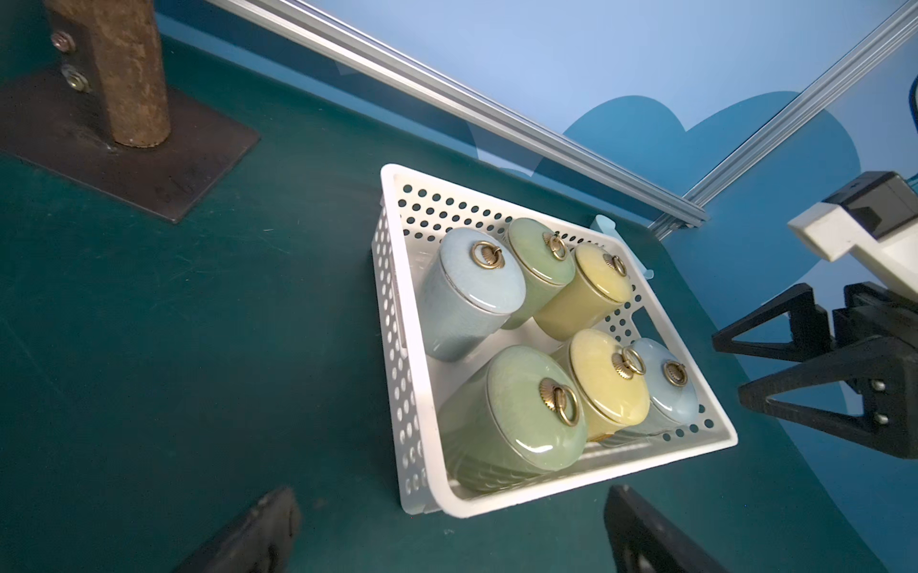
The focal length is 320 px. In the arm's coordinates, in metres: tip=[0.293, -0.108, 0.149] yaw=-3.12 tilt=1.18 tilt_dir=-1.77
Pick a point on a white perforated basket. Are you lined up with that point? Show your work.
White perforated basket: at (428, 206)
Where the gripper would land if it went straight down: (348, 534)
Error right in the picture ≈ 0.017 m
Error up in the picture ≈ 0.241 m
Picture right, in the arm's axes = (cos(yaw), sin(yaw)) = (cos(-3.12), sin(-3.12)) = (-1.000, -0.022)
Picture up, in the arm's axes = (-sin(yaw), cos(yaw)) = (0.022, -1.000)
Move = error right · picture right + error up · picture up = 0.017 · (-1.000, -0.022) + 0.241 · (0.022, -1.000) = (-0.012, -0.241) m
Target = tip + move = (0.293, -0.108) + (-0.012, -0.241) = (0.281, -0.349) m
Distance to move = √((-0.012)² + (-0.241)²) = 0.241 m
Lined up (within 0.02 m)? 0.241 ≥ 0.02, so no
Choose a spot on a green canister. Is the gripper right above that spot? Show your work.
Green canister: at (511, 422)
Where the gripper would land if it went straight down: (348, 534)
Error right in the picture ≈ 0.064 m
Error up in the picture ≈ 0.046 m
Picture right, in the arm's axes = (cos(yaw), sin(yaw)) = (cos(-3.12), sin(-3.12)) = (-1.000, -0.022)
Picture up, in the arm's axes = (-sin(yaw), cos(yaw)) = (0.022, -1.000)
Move = error right · picture right + error up · picture up = 0.064 · (-1.000, -0.022) + 0.046 · (0.022, -1.000) = (-0.063, -0.047) m
Target = tip + move = (0.293, -0.108) + (-0.063, -0.047) = (0.230, -0.155) m
Distance to move = √((-0.063)² + (-0.047)²) = 0.079 m
Lined up (within 0.02 m)? 0.079 ≥ 0.02, so no
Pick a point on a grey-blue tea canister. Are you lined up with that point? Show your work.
Grey-blue tea canister: at (473, 287)
Where the gripper would land if it went straight down: (348, 534)
Error right in the picture ≈ 0.043 m
Error up in the picture ≈ 0.131 m
Picture right, in the arm's axes = (cos(yaw), sin(yaw)) = (cos(-3.12), sin(-3.12)) = (-1.000, -0.022)
Picture up, in the arm's axes = (-sin(yaw), cos(yaw)) = (0.022, -1.000)
Move = error right · picture right + error up · picture up = 0.043 · (-1.000, -0.022) + 0.131 · (0.022, -1.000) = (-0.040, -0.132) m
Target = tip + move = (0.293, -0.108) + (-0.040, -0.132) = (0.253, -0.240) m
Distance to move = √((-0.040)² + (-0.132)²) = 0.138 m
Lined up (within 0.02 m)? 0.138 ≥ 0.02, so no
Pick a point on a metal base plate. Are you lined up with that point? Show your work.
Metal base plate: at (160, 177)
Where the gripper would land if it went straight down: (348, 534)
Error right in the picture ≈ -0.185 m
Error up in the picture ≈ 0.212 m
Picture right, in the arm's axes = (cos(yaw), sin(yaw)) = (cos(-3.12), sin(-3.12)) = (-1.000, -0.022)
Picture up, in the arm's axes = (-sin(yaw), cos(yaw)) = (0.022, -1.000)
Move = error right · picture right + error up · picture up = -0.185 · (-1.000, -0.022) + 0.212 · (0.022, -1.000) = (0.190, -0.208) m
Target = tip + move = (0.293, -0.108) + (0.190, -0.208) = (0.483, -0.316) m
Distance to move = √(0.190² + (-0.208)²) = 0.282 m
Lined up (within 0.02 m)? 0.282 ≥ 0.02, so no
